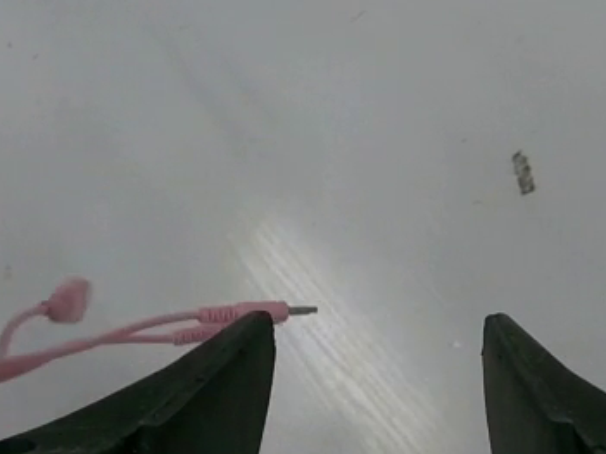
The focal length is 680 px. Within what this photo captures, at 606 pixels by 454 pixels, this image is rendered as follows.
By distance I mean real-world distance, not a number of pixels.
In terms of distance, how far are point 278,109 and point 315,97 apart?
0.03 m

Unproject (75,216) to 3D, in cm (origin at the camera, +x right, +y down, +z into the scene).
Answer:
(-14.9, -0.7, 47.2)

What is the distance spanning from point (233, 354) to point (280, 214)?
32.6 cm

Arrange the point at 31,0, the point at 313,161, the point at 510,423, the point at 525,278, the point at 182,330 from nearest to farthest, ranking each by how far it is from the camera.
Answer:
the point at 510,423 < the point at 525,278 < the point at 182,330 < the point at 313,161 < the point at 31,0

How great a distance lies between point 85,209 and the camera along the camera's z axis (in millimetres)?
473

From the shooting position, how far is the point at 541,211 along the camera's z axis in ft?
1.34

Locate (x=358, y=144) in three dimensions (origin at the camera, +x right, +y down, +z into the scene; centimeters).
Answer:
(3.7, -5.5, 45.4)

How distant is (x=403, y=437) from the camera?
0.37 metres

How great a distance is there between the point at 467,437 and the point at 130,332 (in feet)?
0.69

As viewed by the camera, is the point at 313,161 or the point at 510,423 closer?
the point at 510,423

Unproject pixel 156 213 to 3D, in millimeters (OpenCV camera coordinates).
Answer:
(-94, -9, 462)

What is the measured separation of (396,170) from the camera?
441mm

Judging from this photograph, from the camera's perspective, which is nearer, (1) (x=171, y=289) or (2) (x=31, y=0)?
(1) (x=171, y=289)

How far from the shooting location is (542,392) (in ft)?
0.30

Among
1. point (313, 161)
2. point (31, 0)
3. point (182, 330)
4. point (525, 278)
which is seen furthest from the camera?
point (31, 0)

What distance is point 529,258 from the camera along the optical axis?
1.304 ft

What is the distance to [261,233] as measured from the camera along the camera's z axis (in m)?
0.44

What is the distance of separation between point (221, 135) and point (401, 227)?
0.14 m

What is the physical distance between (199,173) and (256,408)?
0.35m

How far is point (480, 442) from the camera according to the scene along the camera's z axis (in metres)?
0.36

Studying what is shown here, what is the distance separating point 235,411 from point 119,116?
1.357 ft

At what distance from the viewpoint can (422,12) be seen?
1.609ft

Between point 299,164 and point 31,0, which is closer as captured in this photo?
point 299,164
